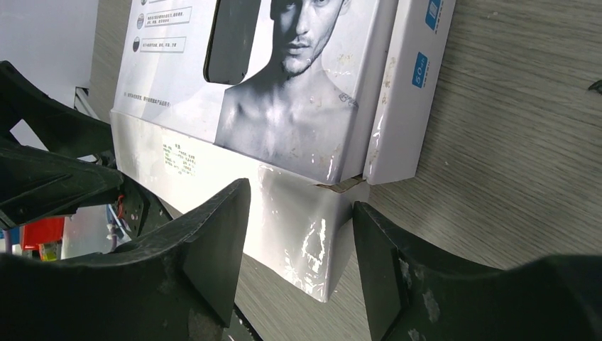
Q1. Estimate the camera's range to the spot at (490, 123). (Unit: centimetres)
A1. 16.6 cm

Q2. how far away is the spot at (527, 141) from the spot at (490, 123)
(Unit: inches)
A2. 0.8 in

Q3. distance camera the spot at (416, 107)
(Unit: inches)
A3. 6.4 in

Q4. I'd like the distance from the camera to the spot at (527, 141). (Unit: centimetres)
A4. 15.6 cm

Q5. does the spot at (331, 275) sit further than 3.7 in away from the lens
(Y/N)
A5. Y

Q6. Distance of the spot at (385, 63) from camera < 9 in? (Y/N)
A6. Y

